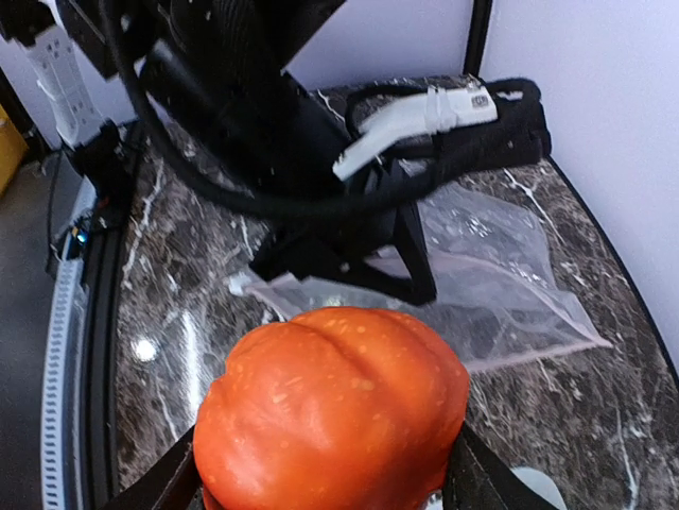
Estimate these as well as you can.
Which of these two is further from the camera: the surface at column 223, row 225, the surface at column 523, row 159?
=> surface at column 223, row 225
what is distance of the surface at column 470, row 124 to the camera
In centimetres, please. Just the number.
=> 13.3
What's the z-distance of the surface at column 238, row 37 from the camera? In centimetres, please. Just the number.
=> 10.2
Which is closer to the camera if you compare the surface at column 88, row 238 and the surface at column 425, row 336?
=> surface at column 425, row 336
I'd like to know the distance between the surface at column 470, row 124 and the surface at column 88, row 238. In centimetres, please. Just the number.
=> 57.6
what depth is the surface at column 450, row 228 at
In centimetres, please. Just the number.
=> 46.9
